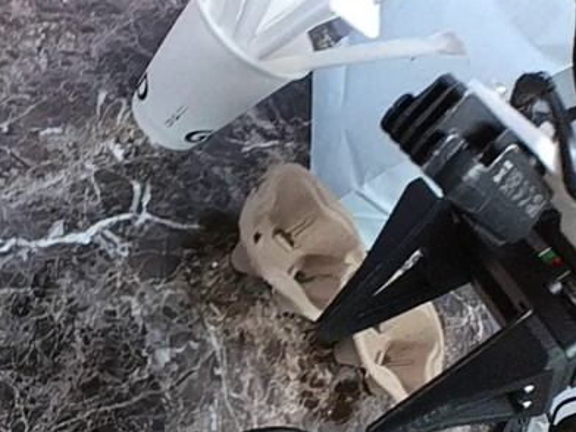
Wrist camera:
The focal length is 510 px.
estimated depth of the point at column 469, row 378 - 6 inches.
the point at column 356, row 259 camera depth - 15 inches.
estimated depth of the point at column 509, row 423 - 20 inches.
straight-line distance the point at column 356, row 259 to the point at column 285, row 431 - 8 inches.
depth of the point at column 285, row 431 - 7 inches.
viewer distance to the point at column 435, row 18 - 15 inches.
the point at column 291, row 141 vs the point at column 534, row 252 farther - The point at column 291, row 141.
